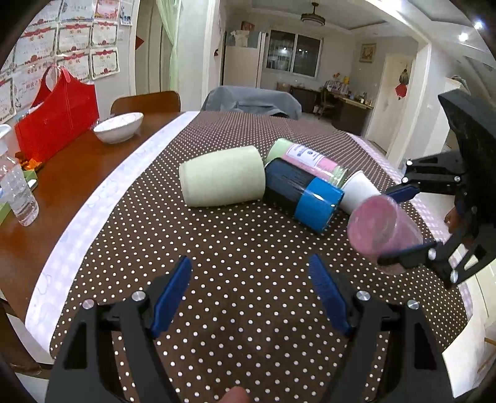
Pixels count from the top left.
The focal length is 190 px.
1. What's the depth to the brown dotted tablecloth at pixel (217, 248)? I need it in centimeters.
21
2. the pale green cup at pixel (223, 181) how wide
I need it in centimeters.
7
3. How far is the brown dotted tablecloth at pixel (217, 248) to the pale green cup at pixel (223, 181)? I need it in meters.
0.08
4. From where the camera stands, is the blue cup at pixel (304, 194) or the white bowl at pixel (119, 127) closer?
blue cup
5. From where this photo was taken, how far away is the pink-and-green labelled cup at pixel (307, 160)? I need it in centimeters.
28
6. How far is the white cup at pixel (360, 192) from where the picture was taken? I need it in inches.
10
